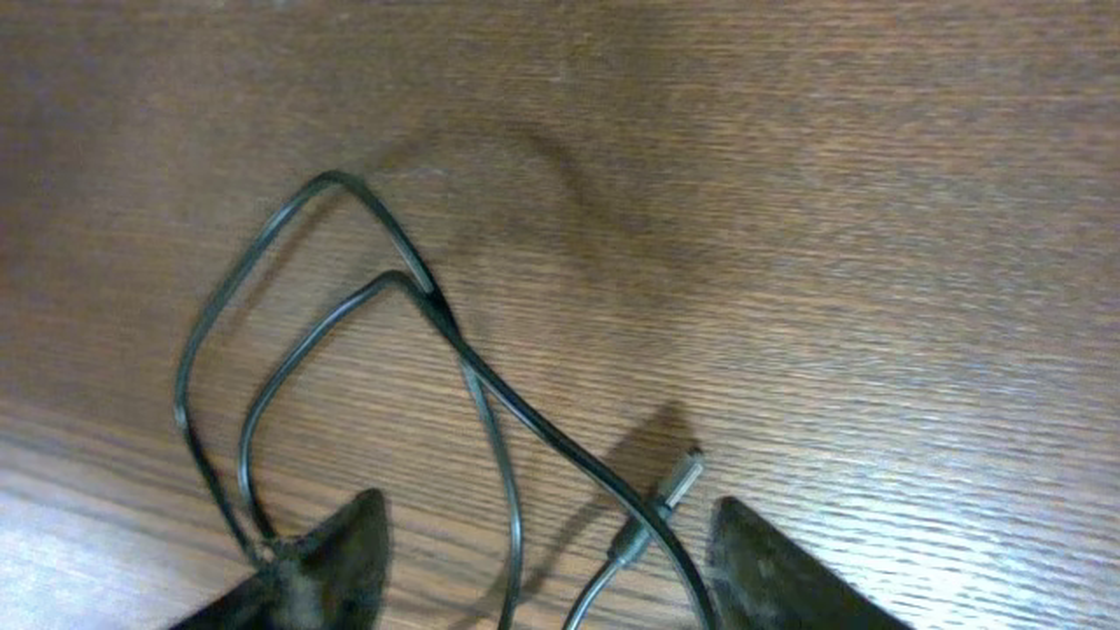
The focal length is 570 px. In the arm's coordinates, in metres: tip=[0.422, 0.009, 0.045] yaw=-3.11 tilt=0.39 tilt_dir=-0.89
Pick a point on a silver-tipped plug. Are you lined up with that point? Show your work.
Silver-tipped plug: at (674, 482)
Going straight down, the gripper lands at: (604, 425)
Offset right in the picture ≈ 0.018 m
Offset up in the picture ≈ -0.014 m
Picture right, in the arm's axes = (cos(yaw), sin(yaw)) = (cos(-3.11), sin(-3.11)) = (-1.000, -0.032)
Picture up, in the arm's axes = (-sin(yaw), cos(yaw)) = (0.032, -1.000)
Move = offset right * picture right + offset up * picture up = 0.018 * (-1.000, -0.032) + (-0.014) * (0.032, -1.000) = (-0.018, 0.013) m
Goal = tip + move = (0.422, 0.009) + (-0.018, 0.013) = (0.404, 0.022) m
Length of the move = sqrt((-0.018)^2 + 0.013^2) = 0.022 m
Lined up (within 0.02 m)? 0.022 >= 0.02, so no
